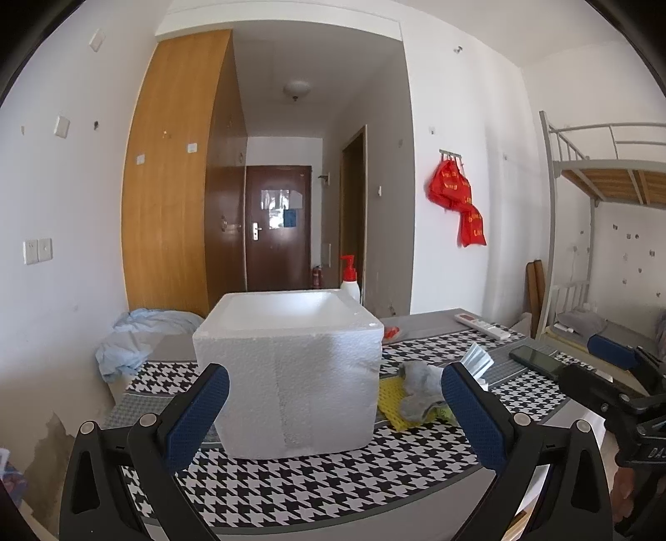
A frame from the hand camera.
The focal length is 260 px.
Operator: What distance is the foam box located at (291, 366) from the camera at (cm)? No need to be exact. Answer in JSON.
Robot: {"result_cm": 22}
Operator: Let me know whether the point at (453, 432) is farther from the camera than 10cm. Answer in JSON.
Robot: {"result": true}
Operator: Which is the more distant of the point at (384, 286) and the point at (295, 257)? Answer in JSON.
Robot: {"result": "point at (295, 257)"}
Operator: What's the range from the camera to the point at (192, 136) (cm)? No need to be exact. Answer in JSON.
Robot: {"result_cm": 115}
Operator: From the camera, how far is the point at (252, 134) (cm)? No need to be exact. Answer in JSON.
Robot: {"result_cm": 330}
